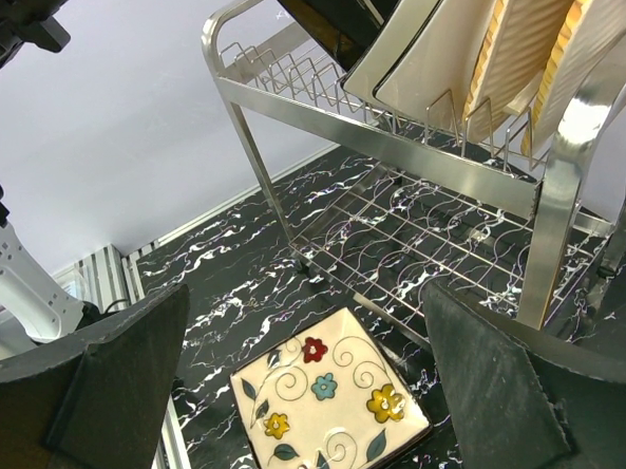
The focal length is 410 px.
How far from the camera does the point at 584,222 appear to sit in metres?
0.611

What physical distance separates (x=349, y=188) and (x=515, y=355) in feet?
2.463

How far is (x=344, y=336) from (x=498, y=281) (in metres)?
0.241

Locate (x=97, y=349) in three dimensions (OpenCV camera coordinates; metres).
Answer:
(-0.046, 0.024, 0.087)

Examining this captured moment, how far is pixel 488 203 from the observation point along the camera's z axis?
0.278 meters

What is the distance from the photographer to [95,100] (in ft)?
2.400

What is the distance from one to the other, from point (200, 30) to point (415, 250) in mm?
545

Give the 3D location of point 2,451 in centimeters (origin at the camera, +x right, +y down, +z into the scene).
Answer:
(-4.6, 3.2, 6.0)

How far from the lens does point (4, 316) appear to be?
83.1cm

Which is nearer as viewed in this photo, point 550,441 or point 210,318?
point 550,441

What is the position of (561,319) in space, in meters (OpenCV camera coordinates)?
(0.330, 0.113, 0.547)

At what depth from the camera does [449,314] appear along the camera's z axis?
123 millimetres

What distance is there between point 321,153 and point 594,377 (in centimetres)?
89.3

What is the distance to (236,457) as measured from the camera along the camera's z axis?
0.537 m

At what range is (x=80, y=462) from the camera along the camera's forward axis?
0.078 meters

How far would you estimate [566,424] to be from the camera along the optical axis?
0.222 ft

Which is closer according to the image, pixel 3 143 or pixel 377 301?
pixel 377 301

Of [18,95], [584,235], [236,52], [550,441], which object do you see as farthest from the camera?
[236,52]

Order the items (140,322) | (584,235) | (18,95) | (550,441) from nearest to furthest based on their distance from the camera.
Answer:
(550,441) → (140,322) → (584,235) → (18,95)

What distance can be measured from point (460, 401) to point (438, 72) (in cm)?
23.0

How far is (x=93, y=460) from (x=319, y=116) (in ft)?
1.042

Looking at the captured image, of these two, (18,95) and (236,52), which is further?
(236,52)

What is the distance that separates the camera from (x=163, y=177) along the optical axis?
875 millimetres
